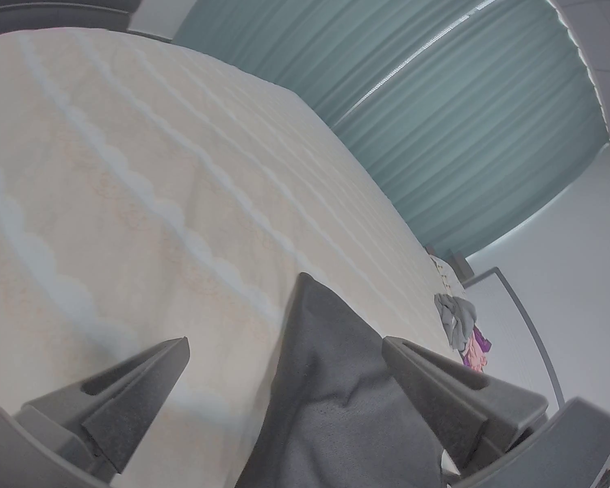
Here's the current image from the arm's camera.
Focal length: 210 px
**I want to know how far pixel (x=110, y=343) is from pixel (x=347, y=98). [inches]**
It's about 66.7 inches.

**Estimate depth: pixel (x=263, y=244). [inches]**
Roughly 7.0 inches from the viewpoint.

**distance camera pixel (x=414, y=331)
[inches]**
Around 14.6 inches.

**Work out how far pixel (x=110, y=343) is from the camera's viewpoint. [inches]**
About 2.5 inches from the camera.

